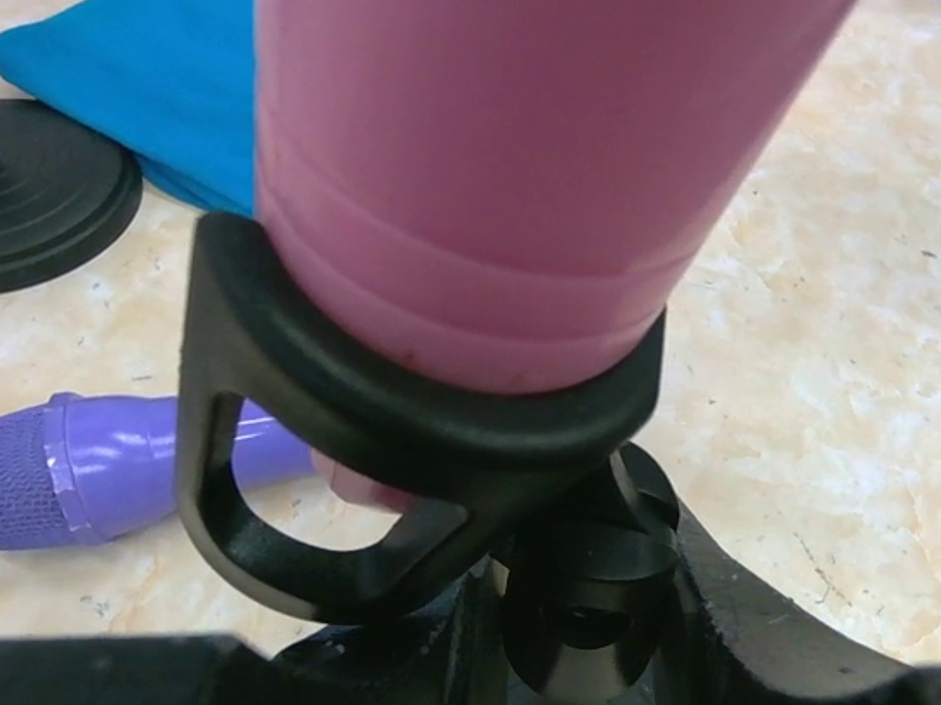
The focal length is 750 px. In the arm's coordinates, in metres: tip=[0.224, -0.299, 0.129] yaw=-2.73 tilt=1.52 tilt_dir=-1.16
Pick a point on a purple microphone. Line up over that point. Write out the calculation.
Purple microphone: at (58, 467)
Where the gripper would land: (558, 690)
Gap right in the picture: about -0.148 m
Gap up in the picture: about 0.043 m
Picture right, in the arm's axes = (cos(yaw), sin(yaw)) = (cos(-2.73), sin(-2.73)) = (-0.916, -0.400)
Picture up, in the arm's axes = (-sin(yaw), cos(yaw)) = (0.400, -0.916)
Move = gap right * picture right + gap up * picture up = -0.148 * (-0.916, -0.400) + 0.043 * (0.400, -0.916) = (0.153, 0.020) m
Target = tip + move = (0.224, -0.299) + (0.153, 0.020) = (0.377, -0.279) m
Distance to move = sqrt(0.153^2 + 0.020^2) = 0.154 m
Lined up before the move (within 0.02 m)? 0.154 >= 0.02, so no
